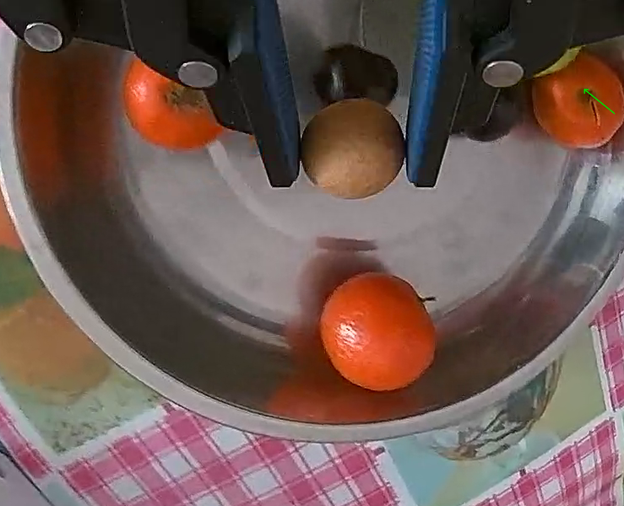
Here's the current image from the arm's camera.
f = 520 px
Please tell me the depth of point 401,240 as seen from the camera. 0.192m
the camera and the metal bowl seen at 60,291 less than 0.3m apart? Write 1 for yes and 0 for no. 1
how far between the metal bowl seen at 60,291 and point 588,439 0.259m
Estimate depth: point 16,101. 0.124m
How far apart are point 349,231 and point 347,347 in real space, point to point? 0.046m
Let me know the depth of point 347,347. 0.161m
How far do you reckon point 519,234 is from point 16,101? 0.186m
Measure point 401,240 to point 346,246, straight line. 0.021m
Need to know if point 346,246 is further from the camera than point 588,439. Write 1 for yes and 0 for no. 0
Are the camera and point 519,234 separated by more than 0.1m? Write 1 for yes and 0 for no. 1
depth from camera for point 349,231 0.187m
